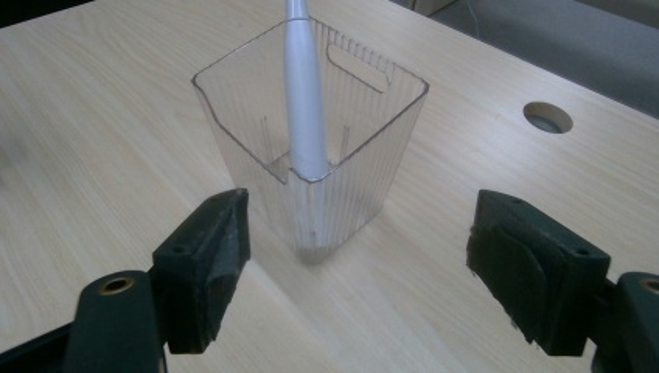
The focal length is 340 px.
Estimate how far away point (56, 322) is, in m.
0.214
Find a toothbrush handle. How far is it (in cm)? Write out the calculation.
Location: (303, 92)
Opposite edges: (284, 92), (320, 89)
Size in the image = √((320 − 284)² + (92 − 89)²) = 36 px
True size ≈ 2.3 cm
Distance from the camera = focal length × true size / size in the image = 340 × 2.3 / 36 = 21.7 cm
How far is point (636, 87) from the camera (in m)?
1.489
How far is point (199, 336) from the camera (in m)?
0.068
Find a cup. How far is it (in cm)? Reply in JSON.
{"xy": [366, 148], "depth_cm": 16.9}
